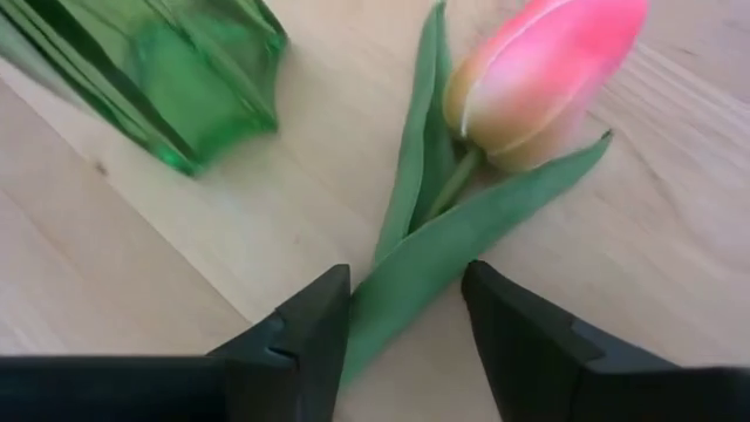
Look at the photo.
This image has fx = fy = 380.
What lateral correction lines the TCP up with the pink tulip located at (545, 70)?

Probably 28mm to the right.

